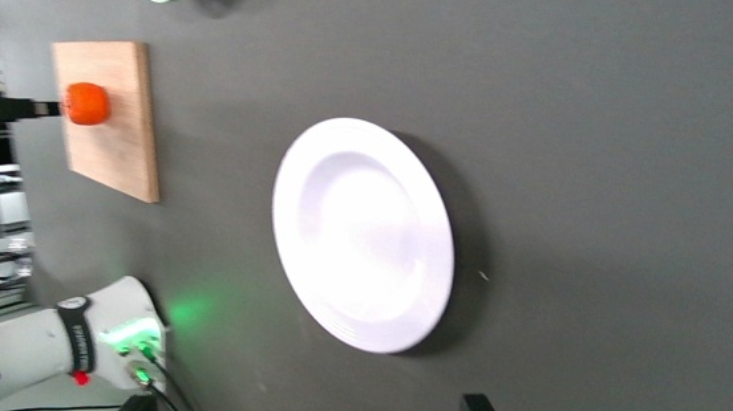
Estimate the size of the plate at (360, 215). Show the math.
Real size ≈ 21.5 cm
Opposite edges: (325, 122), (401, 350)
Size in pixels = √((401 - 325)² + (350 - 122)²) = 240 px
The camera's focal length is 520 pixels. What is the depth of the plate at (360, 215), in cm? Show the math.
Distance = focal length × real size / size in pixels = 520 × 21.5 / 240 = 46.6 cm
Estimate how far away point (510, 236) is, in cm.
39.7
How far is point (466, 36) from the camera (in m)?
0.387
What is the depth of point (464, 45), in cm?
39.0
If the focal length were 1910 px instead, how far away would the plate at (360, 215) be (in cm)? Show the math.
Distance = focal length × real size / size in pixels = 1910 × 21.5 / 240 = 171.1 cm
